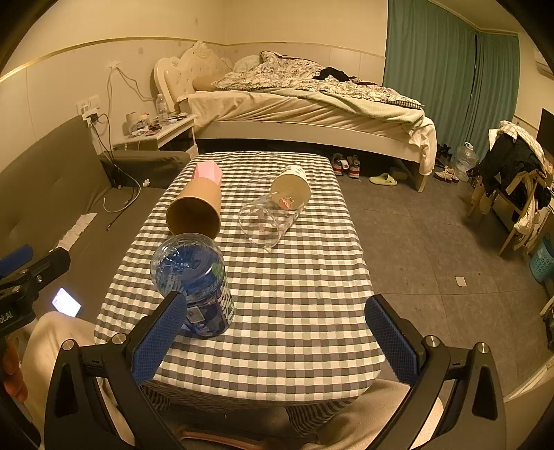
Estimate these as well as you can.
What distance is the checkered counter seen at (294,305) from the camera at? -> About 25.8 centimeters
What distance is the point at (255,114) from the camera at? -> About 130.4 centimeters
What distance is the point at (392,182) from the camera at? -> About 147.7 centimeters
What distance is the point at (332,313) from the camera at? -> About 24.7 centimeters
